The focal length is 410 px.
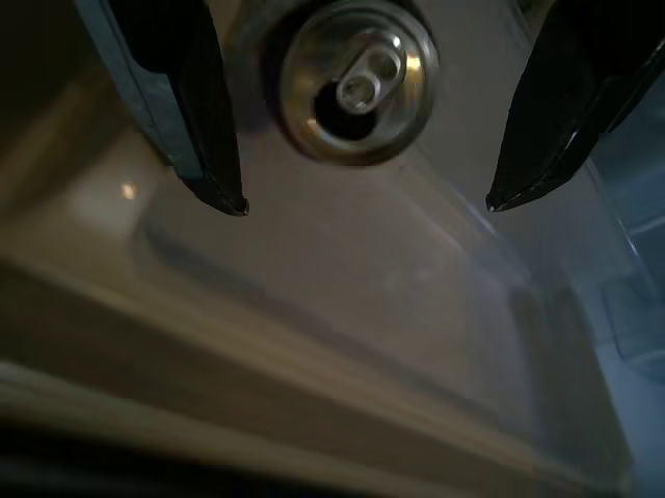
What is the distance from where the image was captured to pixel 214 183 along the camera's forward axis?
8.6 cm

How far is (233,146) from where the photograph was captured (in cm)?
9.8

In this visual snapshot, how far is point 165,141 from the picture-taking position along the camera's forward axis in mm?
75

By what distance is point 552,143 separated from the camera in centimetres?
8.3

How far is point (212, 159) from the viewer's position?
85mm

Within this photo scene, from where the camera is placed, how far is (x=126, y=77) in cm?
6.4

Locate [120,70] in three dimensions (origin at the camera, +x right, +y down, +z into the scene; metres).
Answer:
(-0.034, -0.029, 0.063)

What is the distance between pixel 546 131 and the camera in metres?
0.084

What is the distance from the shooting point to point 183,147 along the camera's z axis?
0.252 ft

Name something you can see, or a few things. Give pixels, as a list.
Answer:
- clear shelf wall [566,239]
- can [354,78]

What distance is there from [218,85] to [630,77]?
7.3 cm

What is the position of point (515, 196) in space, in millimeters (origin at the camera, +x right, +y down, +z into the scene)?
(45, -15, 102)
